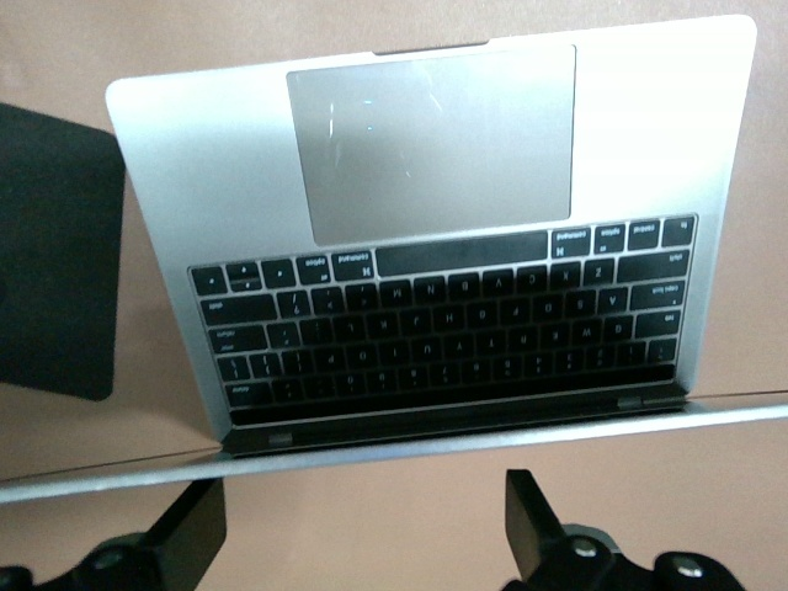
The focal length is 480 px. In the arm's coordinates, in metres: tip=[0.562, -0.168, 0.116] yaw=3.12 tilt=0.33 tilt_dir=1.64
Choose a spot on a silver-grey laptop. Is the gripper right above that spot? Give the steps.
Silver-grey laptop: at (450, 240)
Where the gripper would land: (372, 328)
Gap right in the picture ≈ 0.043 m
Gap up in the picture ≈ 0.050 m
Picture right, in the arm's axes = (cos(yaw), sin(yaw)) = (cos(3.12), sin(3.12)) = (-1.000, 0.022)
Picture up, in the arm's axes = (-sin(yaw), cos(yaw)) = (-0.022, -1.000)
Move = gap right × picture right + gap up × picture up = 0.043 × (-1.000, 0.022) + 0.050 × (-0.022, -1.000) = (-0.044, -0.049) m
Goal = tip + move = (0.562, -0.168) + (-0.044, -0.049) = (0.518, -0.217) m
Distance to move = √((-0.044)² + (-0.049)²) = 0.066 m
Lined up (within 0.02 m)? 0.066 ≥ 0.02, so no
